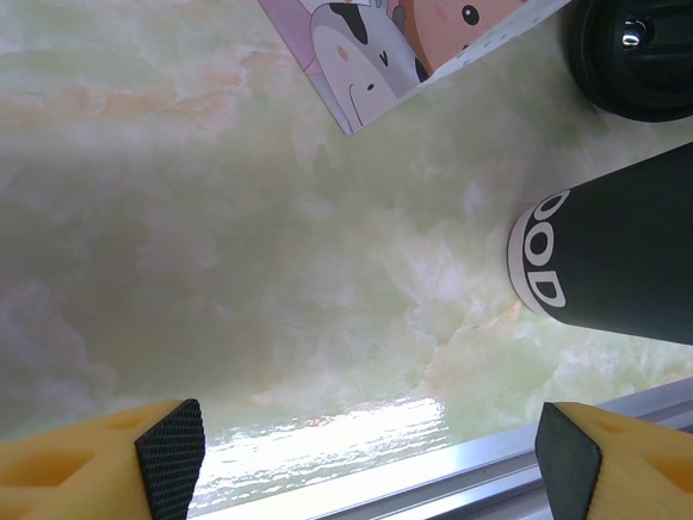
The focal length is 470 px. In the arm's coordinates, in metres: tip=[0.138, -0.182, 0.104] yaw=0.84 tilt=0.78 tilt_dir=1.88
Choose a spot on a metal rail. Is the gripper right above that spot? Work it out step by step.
Metal rail: at (489, 463)
Where the gripper would land: (260, 356)
Offset right in the picture: about 0.108 m
Offset up in the picture: about -0.052 m
Picture right, in the arm's axes = (cos(yaw), sin(yaw)) = (cos(0.84), sin(0.84)) = (0.667, 0.745)
Picture up, in the arm's axes = (-sin(yaw), cos(yaw)) = (-0.745, 0.667)
Move = offset right * picture right + offset up * picture up = 0.108 * (0.667, 0.745) + (-0.052) * (-0.745, 0.667) = (0.111, 0.046) m
Target = tip + move = (0.138, -0.182) + (0.111, 0.046) = (0.249, -0.136) m
Length of the move = sqrt(0.111^2 + 0.046^2) = 0.120 m
Lined up (within 0.02 m)? 0.120 >= 0.02, so no
